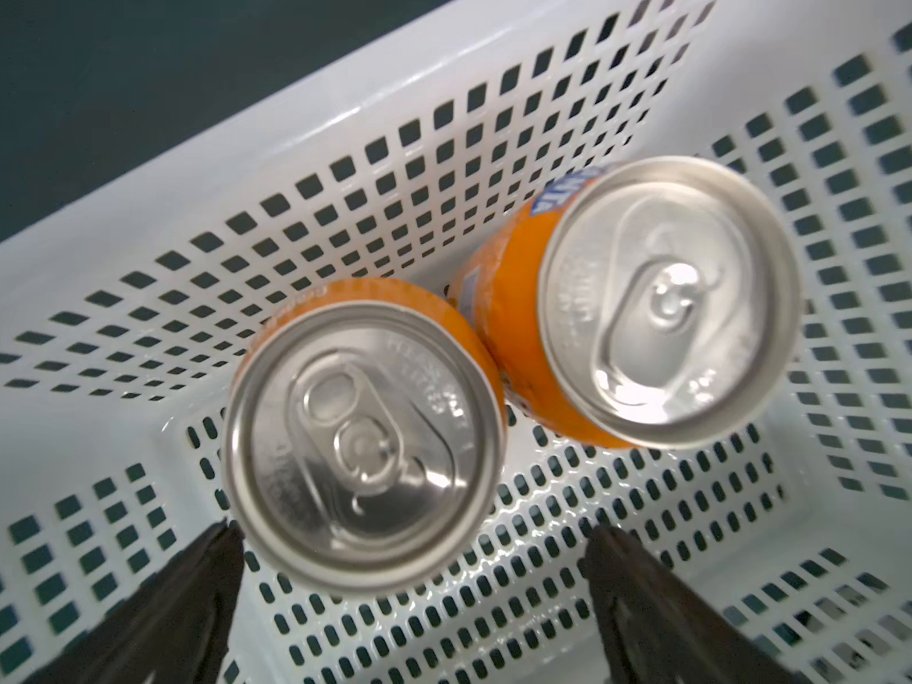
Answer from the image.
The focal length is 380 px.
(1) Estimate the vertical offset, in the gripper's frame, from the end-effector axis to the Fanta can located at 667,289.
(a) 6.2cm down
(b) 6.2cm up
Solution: b
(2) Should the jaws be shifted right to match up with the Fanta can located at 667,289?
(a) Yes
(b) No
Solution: a
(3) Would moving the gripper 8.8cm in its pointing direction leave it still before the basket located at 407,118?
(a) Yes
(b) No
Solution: b
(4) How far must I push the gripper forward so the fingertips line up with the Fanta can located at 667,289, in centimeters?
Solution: 0.5cm
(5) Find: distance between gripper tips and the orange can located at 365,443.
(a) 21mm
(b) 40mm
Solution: b
